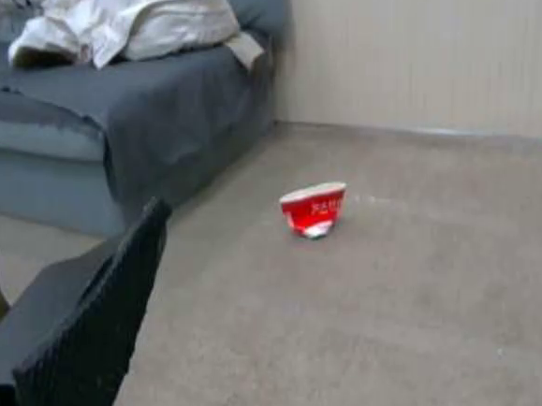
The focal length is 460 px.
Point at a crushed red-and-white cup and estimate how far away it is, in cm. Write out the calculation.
Position in the image: (314, 207)
Edges: (286, 219), (341, 205)
Apparent span = √((341 - 286)² + (219 - 205)²) = 57 px
Real span ≈ 13.2 cm
Distance from the camera = focal length × real span / apparent span = 460 × 13.2 / 57 = 106.5 cm
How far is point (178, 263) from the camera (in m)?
1.07
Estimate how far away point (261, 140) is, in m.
1.63
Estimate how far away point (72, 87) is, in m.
1.12
